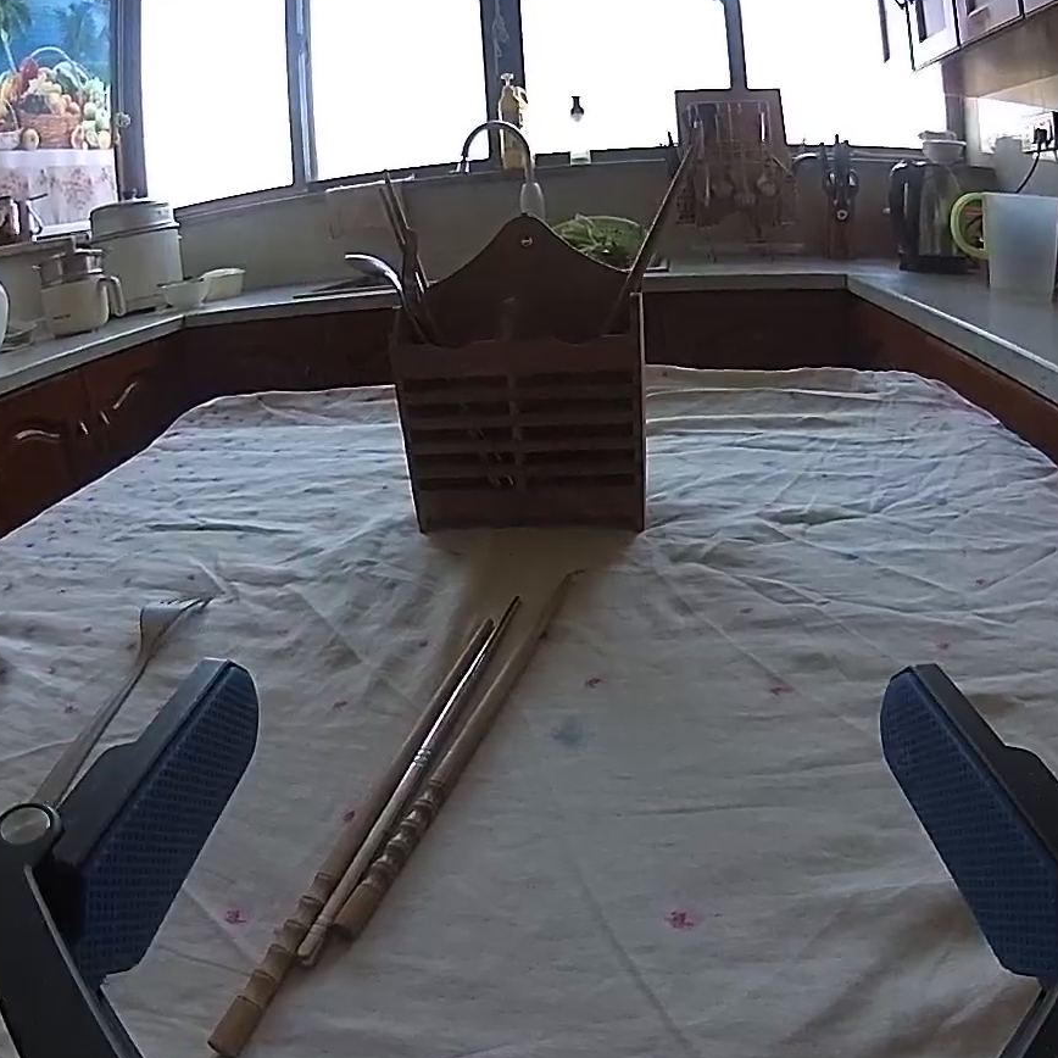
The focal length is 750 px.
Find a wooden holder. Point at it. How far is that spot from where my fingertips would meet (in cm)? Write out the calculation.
Where the fingertips would meet: pixel (570, 655), depth ~ 12.9 cm
Wooden holder: pixel (524, 411), depth ~ 43.2 cm
Forward = object depth - fingertip depth = 43.2 - 12.9 = 30.3 cm
Right of the fingertips ~ -2.4 cm
Down from the fingertips ~ -5.8 cm
Total distance = sqrt(forward**2 + right**2 + down**2) = sqrt(30.3**2 + (-2.4)**2 + (-5.8)**2) = 30.9 cm
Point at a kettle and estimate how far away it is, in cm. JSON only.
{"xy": [924, 191], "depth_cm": 129.1}
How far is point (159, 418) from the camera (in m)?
1.45
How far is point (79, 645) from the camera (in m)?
0.33
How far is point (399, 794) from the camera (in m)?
0.23
